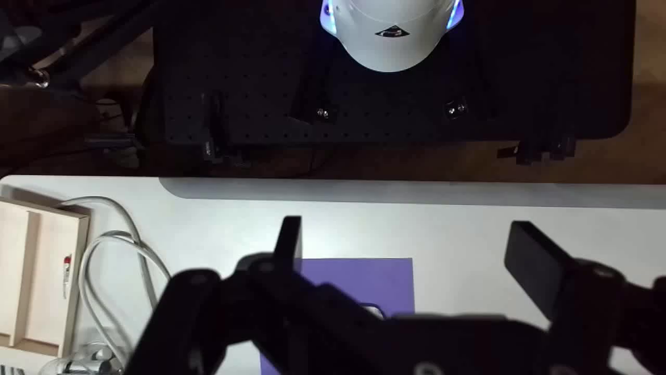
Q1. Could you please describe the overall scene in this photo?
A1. A pale work surface runs across the lower part of the view, with a purple square, a light-coloured compartmented container and some pale cabling on it. Black gripper parts reach in from the bottom. Beyond the surface is a dark platform, partly perforated, with a white, rounded device showing blue lights at the top.

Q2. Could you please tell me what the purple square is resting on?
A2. The purple square is resting on the pale work surface.

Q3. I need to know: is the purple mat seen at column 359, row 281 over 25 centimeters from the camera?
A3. Yes.

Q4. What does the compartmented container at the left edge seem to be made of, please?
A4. Light-coloured wood

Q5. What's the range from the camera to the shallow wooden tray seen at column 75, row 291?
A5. The camera is 65.4 centimeters from the shallow wooden tray seen at column 75, row 291.

